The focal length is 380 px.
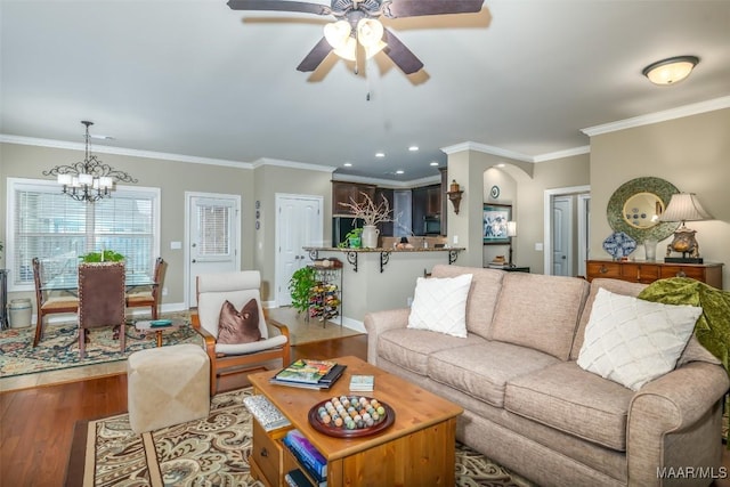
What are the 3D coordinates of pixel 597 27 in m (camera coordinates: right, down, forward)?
(1.52, -1.41, 2.50)

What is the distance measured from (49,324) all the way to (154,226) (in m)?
1.91

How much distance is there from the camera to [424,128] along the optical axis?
473 centimetres

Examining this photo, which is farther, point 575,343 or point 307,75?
point 307,75

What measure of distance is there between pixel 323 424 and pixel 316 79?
9.23 feet

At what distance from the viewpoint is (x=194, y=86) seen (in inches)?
136

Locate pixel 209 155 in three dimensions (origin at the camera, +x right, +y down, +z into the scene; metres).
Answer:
(-2.57, -1.45, 6.32)

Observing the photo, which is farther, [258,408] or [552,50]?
[552,50]

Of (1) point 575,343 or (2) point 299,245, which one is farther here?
(2) point 299,245

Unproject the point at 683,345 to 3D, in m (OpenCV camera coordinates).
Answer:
(1.45, 0.46, 1.74)

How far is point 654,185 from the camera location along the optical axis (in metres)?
4.12

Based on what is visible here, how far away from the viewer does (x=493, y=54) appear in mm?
2838

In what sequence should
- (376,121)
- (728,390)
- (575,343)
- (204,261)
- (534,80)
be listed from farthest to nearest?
(204,261) → (376,121) → (534,80) → (575,343) → (728,390)

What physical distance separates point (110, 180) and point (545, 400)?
548 centimetres

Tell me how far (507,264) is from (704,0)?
449cm

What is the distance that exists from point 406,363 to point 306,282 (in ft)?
9.18

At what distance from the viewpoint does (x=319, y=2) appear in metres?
2.27

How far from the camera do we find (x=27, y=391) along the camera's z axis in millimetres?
2994

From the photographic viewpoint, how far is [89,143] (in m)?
5.48

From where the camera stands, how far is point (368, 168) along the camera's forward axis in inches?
295

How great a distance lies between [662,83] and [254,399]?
3.79 metres

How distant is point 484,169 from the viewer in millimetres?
5668

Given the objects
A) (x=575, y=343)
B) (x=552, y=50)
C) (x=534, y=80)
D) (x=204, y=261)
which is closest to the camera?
(x=575, y=343)
